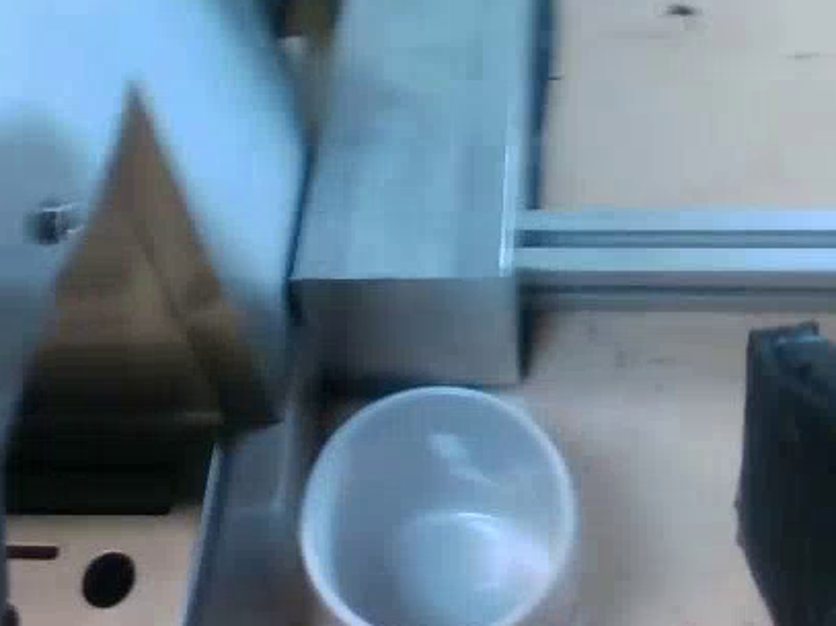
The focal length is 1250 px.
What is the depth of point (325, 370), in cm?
49.1
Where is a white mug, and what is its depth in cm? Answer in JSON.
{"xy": [440, 512], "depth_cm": 42.6}
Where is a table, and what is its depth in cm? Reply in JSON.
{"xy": [750, 46], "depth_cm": 58.3}
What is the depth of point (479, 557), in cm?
41.6
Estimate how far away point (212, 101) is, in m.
0.389
